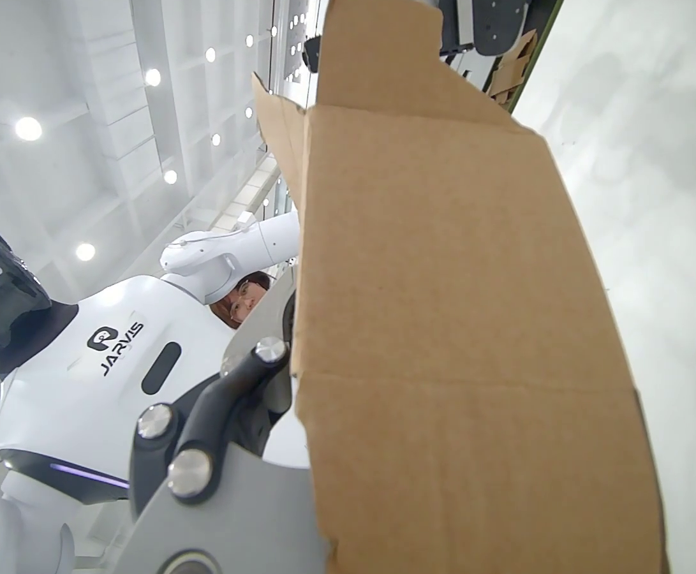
point (80, 460) depth (from camera)	0.30 m
point (118, 398) depth (from camera)	0.32 m
point (140, 173) depth (from camera)	4.29 m
point (434, 272) depth (from camera)	0.07 m
point (229, 148) depth (from camera)	5.97 m
